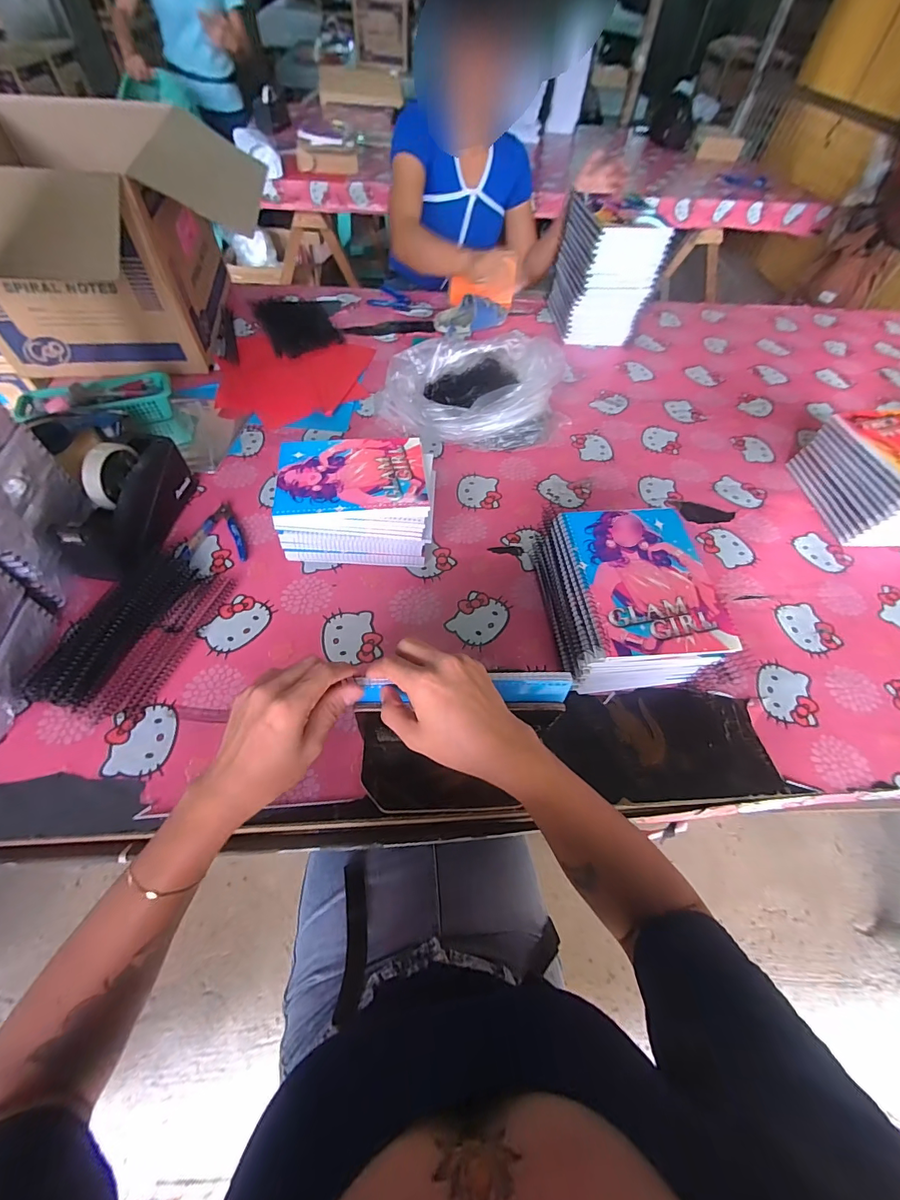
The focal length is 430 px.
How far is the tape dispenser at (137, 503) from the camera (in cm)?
57.5
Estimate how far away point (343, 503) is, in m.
0.567
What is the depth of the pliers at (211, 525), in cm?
62.4
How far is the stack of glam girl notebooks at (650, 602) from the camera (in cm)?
53.5
